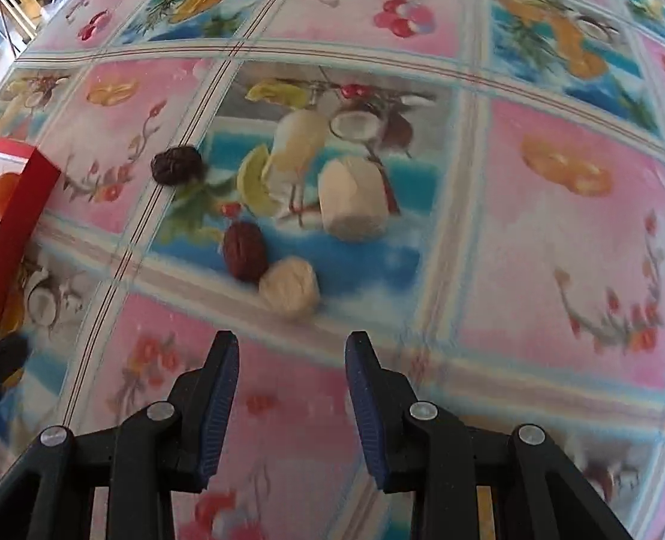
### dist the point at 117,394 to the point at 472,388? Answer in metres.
About 0.155 m.

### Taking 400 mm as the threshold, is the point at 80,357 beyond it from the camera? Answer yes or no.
No.

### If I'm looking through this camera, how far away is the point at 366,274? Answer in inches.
About 5.9 in.

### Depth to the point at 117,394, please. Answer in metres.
About 0.144 m.

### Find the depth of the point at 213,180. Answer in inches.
About 6.8 in.

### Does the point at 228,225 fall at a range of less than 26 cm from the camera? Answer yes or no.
Yes.

